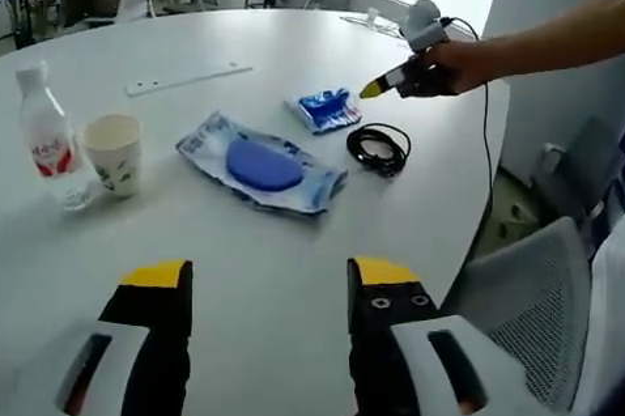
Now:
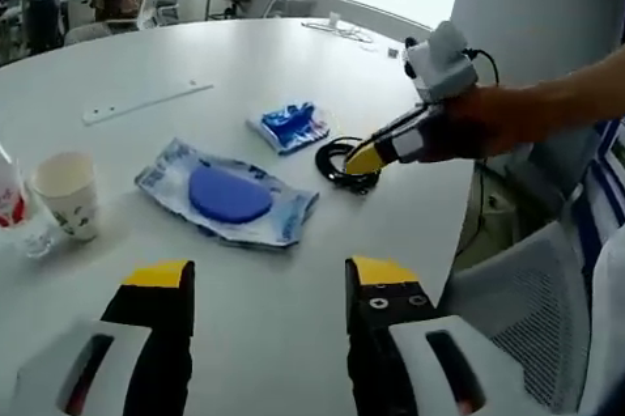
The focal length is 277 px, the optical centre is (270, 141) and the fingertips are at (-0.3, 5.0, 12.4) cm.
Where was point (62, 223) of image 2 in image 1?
[103, 178]
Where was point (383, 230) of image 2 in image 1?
[407, 214]
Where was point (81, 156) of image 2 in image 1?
[128, 118]
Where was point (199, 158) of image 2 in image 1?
[238, 131]
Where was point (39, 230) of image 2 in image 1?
[79, 186]
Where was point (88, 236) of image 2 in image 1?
[127, 192]
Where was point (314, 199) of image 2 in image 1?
[343, 175]
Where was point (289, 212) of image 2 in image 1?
[319, 185]
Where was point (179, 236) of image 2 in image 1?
[214, 198]
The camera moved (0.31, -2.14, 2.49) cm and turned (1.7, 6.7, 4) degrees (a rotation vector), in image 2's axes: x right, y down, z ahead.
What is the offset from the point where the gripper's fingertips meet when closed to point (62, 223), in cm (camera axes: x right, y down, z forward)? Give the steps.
In image 1: (103, 178)
Lens distortion: too large to triangulate
Estimated depth ≈ 21.6 cm
Right of the camera ≈ -21.4 cm
Down from the camera ≈ 8.4 cm
From the fingertips = (right, down, depth) − fingertips = (-21.4, 8.4, 21.6) − (-0.3, 5.0, 12.4) = (-21.1, 3.4, 9.2) cm
Is that point where the fingertips would close? no
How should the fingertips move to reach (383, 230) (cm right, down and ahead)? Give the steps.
In image 1: (407, 214)
Lens distortion: too large to triangulate
Estimated depth ≈ 32.4 cm
Right of the camera ≈ 14.7 cm
Down from the camera ≈ 11.6 cm
From the fingertips = (right, down, depth) − fingertips = (14.7, 11.6, 32.4) − (-0.3, 5.0, 12.4) = (15.0, 6.6, 20.0) cm
Is that point where the fingertips would close? no
